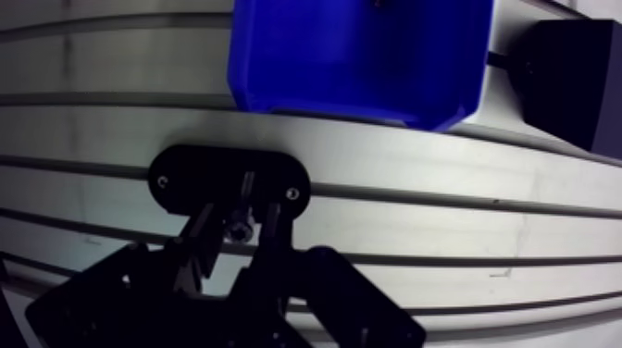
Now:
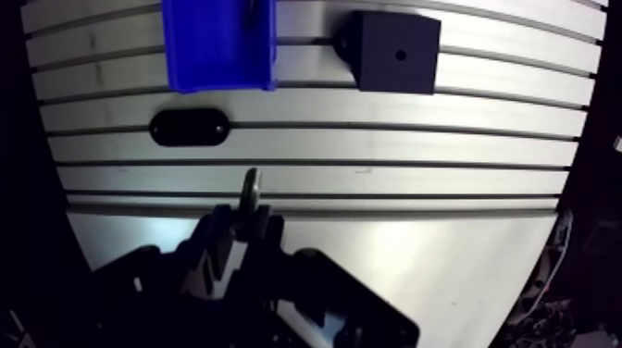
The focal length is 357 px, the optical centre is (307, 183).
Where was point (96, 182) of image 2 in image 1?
[47, 252]
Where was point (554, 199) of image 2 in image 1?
out of view
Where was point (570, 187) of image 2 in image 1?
hidden
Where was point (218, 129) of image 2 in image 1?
[291, 193]
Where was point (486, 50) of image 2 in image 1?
out of view
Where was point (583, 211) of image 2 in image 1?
hidden
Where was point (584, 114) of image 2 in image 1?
out of view
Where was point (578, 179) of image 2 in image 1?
hidden
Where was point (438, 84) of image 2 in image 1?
hidden
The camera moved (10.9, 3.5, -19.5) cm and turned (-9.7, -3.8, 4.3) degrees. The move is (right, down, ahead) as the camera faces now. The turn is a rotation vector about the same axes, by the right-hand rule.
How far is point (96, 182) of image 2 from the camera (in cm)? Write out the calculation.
Same point in image 1: (47, 252)
Lens distortion: too large to triangulate
Estimated depth ≈ 46.2 cm
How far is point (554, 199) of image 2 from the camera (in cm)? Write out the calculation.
Same point in image 1: out of view, so can't triangulate
Estimated depth ≈ 47.0 cm
